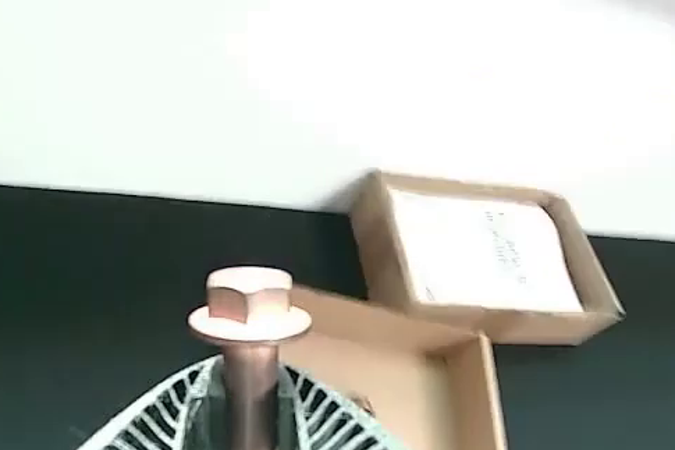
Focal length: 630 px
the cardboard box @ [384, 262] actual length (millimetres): 189
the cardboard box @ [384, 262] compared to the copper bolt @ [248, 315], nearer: copper bolt
